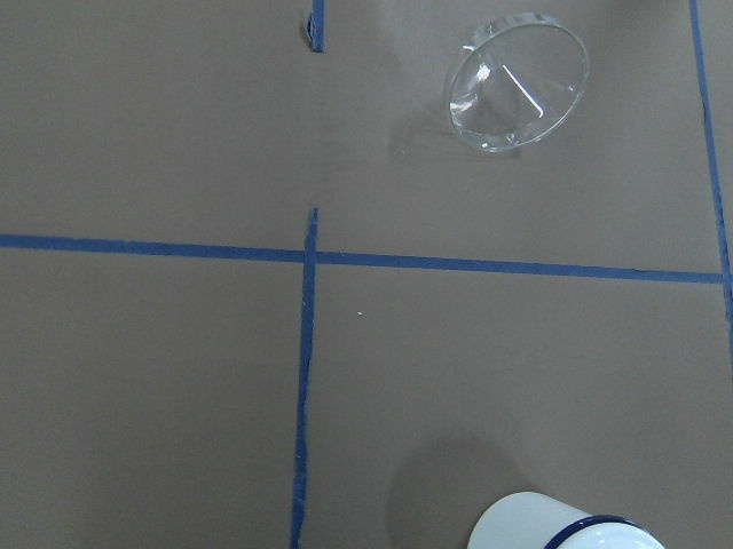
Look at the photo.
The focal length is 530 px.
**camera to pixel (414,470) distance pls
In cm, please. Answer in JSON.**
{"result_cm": 37.9}

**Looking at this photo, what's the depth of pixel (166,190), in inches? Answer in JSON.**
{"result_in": 14.5}

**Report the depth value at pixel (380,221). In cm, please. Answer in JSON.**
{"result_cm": 39.7}

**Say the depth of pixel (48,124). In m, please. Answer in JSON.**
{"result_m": 0.357}

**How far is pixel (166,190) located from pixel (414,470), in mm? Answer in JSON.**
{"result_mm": 262}

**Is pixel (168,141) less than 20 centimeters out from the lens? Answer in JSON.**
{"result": false}

